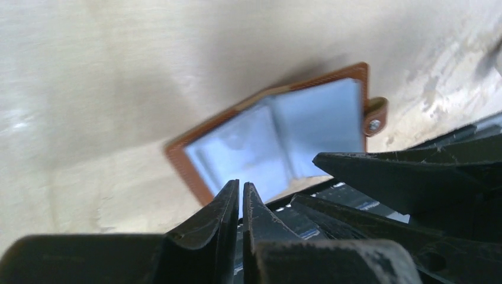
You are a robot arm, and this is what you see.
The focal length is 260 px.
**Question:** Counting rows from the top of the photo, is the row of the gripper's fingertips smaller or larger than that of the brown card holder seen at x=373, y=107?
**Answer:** larger

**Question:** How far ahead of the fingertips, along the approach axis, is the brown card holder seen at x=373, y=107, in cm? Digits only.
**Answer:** 7.7

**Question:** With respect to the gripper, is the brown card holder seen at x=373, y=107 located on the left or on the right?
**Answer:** right

